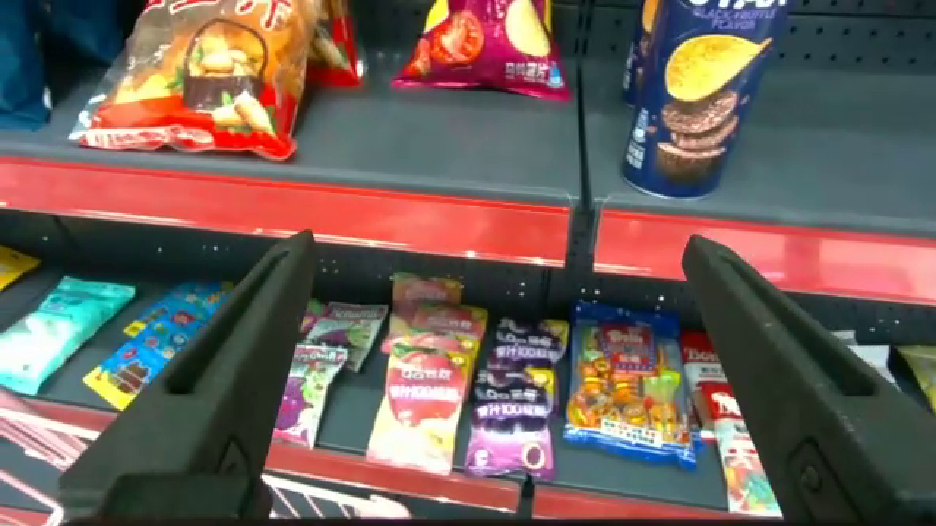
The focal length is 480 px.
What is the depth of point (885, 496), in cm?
6.4
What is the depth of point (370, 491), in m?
0.634
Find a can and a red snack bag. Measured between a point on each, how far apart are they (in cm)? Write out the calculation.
Can: pixel (712, 35), depth ≈ 25.2 cm
Red snack bag: pixel (202, 92), depth ≈ 36.3 cm
Gap in the image plane ≈ 32.9 cm
Depth gap = 36.3 - 25.2 = 11.1 cm
Straight-line distance = √(gap in the image plane² + depth gap²) = √(32.9² + 11.1²) = 34.7 cm
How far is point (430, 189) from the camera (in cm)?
32.0
